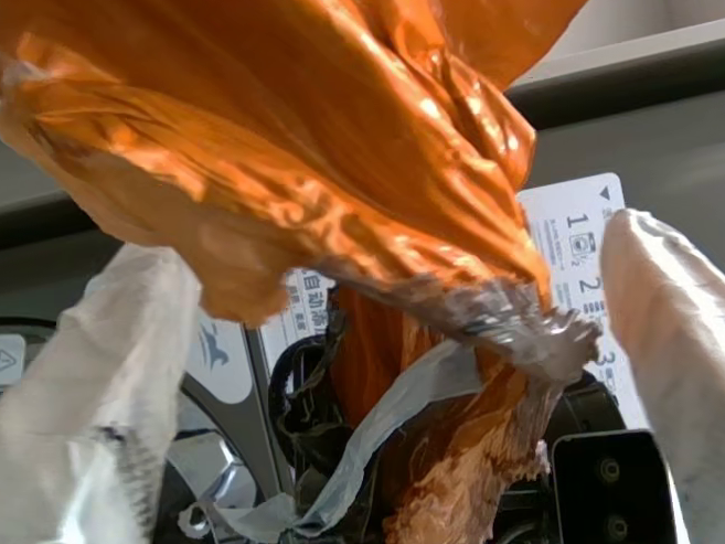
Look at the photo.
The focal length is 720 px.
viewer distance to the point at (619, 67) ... 0.552 meters.
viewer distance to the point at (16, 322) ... 0.704 meters.
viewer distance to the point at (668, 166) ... 0.555 meters.
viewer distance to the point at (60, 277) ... 0.698 meters.
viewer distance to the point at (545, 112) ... 0.576 meters.
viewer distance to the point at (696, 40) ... 0.540 meters.
